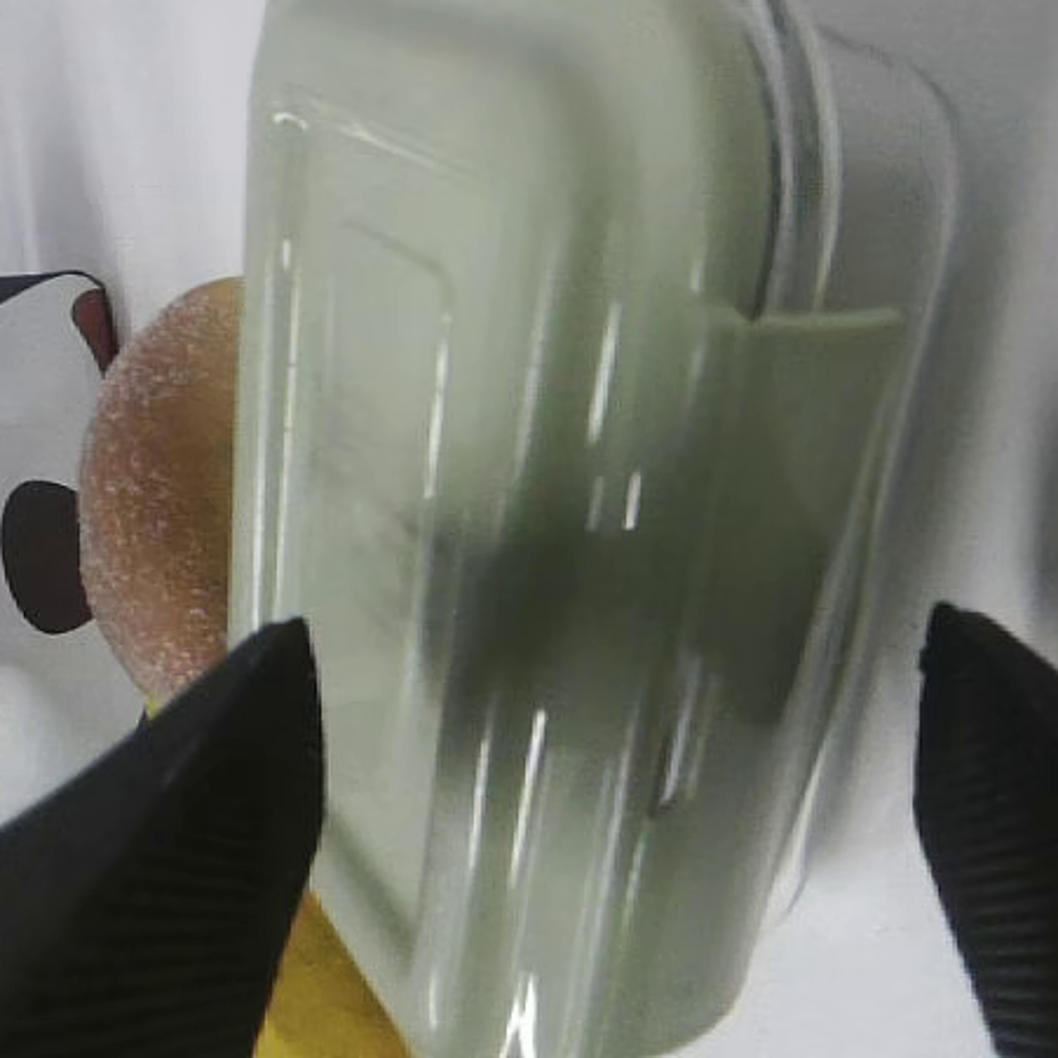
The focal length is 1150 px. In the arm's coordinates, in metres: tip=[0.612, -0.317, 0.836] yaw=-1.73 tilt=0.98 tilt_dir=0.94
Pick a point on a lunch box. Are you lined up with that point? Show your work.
Lunch box: at (529, 404)
Spot straight below the gripper: (627, 691)
Error right in the image: about -0.003 m
Error up in the image: about 0.030 m
Image right, in the arm's axes = (cos(yaw), sin(yaw)) = (cos(-1.73), sin(-1.73)) = (-0.159, -0.987)
Image up, in the arm's axes = (-sin(yaw), cos(yaw)) = (0.987, -0.159)
Move = error right * image right + error up * image up = -0.003 * (-0.159, -0.987) + 0.030 * (0.987, -0.159) = (0.030, -0.002) m
New position = tip + move = (0.612, -0.317) + (0.030, -0.002) = (0.642, -0.319) m
Distance to move = sqrt(0.030^2 + (-0.002)^2) = 0.030 m
Lined up (within 0.02 m)? 0.030 >= 0.02, so no
